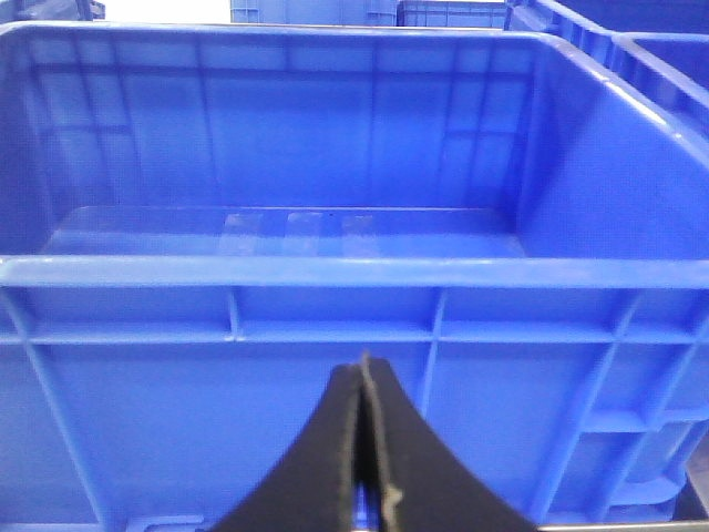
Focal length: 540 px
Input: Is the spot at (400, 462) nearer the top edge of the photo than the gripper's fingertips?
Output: no
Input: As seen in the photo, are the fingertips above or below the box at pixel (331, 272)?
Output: below
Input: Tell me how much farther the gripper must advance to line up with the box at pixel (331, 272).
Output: 56 millimetres
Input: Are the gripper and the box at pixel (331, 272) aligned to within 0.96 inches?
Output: yes
